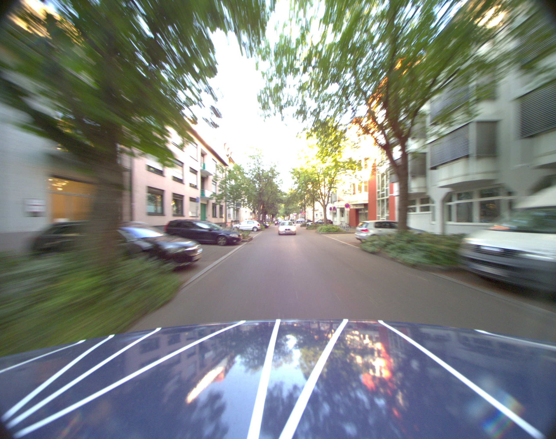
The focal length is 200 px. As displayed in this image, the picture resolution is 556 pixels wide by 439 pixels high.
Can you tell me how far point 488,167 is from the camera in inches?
393

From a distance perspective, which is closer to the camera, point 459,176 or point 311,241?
point 459,176

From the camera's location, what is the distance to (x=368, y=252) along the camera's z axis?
9.40 meters

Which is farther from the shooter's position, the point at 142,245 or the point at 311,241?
the point at 311,241

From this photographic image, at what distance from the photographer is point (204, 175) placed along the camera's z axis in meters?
23.8

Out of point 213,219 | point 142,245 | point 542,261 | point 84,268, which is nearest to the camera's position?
point 84,268

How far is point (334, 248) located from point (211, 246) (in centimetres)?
738

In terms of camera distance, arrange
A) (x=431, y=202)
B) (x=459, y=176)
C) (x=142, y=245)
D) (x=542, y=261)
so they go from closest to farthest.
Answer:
1. (x=542, y=261)
2. (x=142, y=245)
3. (x=459, y=176)
4. (x=431, y=202)

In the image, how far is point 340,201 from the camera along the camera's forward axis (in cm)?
3331

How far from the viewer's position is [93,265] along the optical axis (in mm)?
2966

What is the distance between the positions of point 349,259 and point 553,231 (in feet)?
17.4

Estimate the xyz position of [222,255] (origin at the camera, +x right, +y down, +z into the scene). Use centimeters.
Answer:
(-260, 168, 935)

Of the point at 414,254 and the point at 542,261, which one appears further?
the point at 414,254

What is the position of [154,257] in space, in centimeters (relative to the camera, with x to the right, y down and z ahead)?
(-333, 102, 537)

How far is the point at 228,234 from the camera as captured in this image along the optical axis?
11.9 metres

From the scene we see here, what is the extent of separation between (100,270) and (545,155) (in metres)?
13.6

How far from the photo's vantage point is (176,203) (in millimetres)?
19112

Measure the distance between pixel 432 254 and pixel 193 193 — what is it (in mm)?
20006

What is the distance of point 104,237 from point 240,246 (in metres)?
9.56

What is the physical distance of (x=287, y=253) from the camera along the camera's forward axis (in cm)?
971

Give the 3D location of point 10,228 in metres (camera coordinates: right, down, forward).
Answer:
(-8.91, 0.31, 6.66)

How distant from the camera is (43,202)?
761 centimetres

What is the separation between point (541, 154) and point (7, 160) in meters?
18.7
